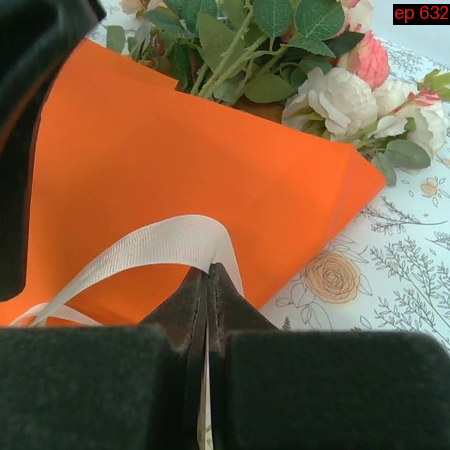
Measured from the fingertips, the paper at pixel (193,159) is 9.2 cm away.
